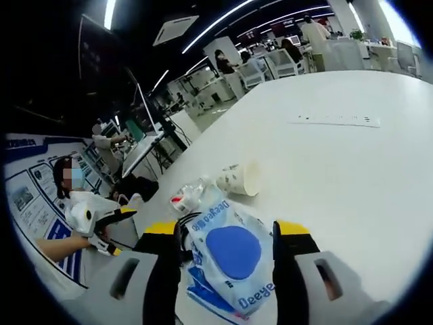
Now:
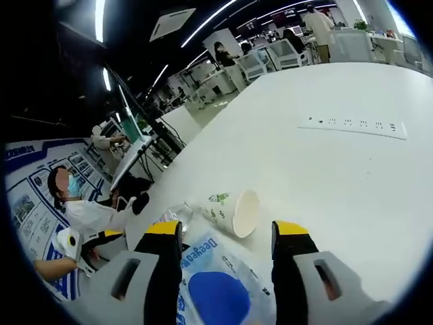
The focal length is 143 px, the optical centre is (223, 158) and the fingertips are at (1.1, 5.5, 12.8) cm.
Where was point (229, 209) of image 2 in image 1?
[240, 173]
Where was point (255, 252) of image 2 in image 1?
[260, 211]
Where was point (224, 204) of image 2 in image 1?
[236, 169]
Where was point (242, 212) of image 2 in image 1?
[250, 176]
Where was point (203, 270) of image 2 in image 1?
[219, 226]
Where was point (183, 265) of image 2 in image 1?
[198, 226]
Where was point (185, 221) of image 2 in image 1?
[201, 192]
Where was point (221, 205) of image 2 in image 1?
[233, 171]
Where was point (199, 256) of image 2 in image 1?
[215, 216]
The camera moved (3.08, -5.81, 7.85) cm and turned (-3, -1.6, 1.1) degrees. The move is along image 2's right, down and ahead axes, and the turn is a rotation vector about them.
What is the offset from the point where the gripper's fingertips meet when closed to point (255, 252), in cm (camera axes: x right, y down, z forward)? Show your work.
Match in image 1: (260, 211)
Lens distortion: too large to triangulate
Depth by eye: about 17.5 cm
Right of the camera: about 4.7 cm
Down from the camera: about 13.9 cm
Offset = (right, down, depth) - fingertips = (4.7, 13.9, 17.5) - (1.1, 5.5, 12.8) = (3.6, 8.4, 4.7) cm
Between the fingers? no
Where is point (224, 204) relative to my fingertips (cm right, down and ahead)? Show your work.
Match in image 1: (236, 169)
Lens distortion: small
Without the rotation = (236, 169) rotated by (3, 1.6, -1.1) degrees = (240, 161)
Parallax in y = 161 - 204 = -43 px
Pixels from centre = 161 - 158 = 3 px
Depth = (focal length * move down - pixels from centre * move ahead) / parallax = (143 * (-5.81) - 3 * 7.85) / (-43) = (-830.83 - 23.55) / (-43) = -854.38 / (-43) = 19.9 cm
Right of the camera: about 0.1 cm
Down from the camera: about 6.6 cm
Offset = (right, down, depth) - fingertips = (0.1, 6.6, 19.9) - (1.1, 5.5, 12.8) = (-1.0, 1.1, 7.1) cm
Between the fingers? no
